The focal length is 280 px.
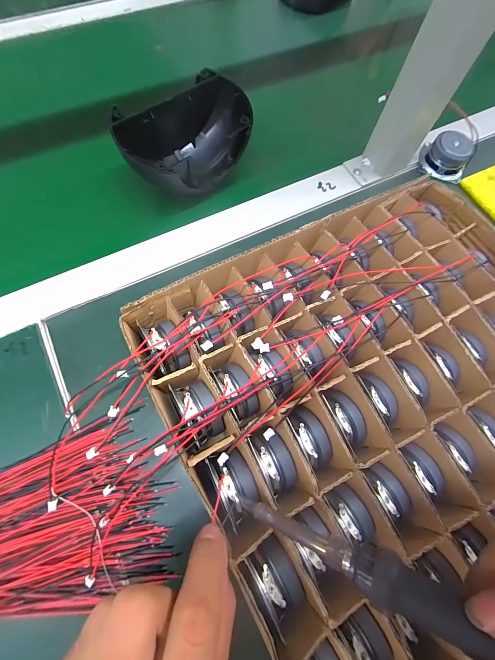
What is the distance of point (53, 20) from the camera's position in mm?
413

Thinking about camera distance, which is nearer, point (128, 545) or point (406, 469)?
point (406, 469)

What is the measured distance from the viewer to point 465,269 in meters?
0.24

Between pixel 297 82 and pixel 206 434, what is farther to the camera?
pixel 297 82

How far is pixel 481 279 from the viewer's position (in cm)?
23.2

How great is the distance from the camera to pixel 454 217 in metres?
0.27

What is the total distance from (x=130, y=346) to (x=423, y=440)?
0.21 meters

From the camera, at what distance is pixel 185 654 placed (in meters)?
0.10

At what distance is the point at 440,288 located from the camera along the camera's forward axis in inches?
9.30

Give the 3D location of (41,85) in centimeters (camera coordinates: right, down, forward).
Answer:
(-34.2, -40.5, 46.6)

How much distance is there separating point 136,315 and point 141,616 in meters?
0.16

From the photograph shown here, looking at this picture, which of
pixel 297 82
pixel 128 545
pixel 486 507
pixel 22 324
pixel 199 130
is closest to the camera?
pixel 486 507

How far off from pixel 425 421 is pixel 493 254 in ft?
0.57

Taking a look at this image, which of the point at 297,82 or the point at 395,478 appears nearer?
the point at 395,478

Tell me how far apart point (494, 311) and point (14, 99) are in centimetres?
71.6

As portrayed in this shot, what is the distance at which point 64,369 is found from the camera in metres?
0.24

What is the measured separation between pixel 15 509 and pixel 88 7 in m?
0.66

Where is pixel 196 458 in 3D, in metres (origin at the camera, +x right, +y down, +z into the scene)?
(-0.032, 0.081, 0.176)

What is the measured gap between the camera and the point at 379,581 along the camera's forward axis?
0.12m

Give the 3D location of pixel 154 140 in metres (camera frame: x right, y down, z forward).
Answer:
(-0.097, -0.198, 0.293)

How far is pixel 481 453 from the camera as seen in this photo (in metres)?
0.19

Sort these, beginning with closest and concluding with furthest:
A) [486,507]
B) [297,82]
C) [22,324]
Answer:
[486,507], [22,324], [297,82]

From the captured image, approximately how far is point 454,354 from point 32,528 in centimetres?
33.2
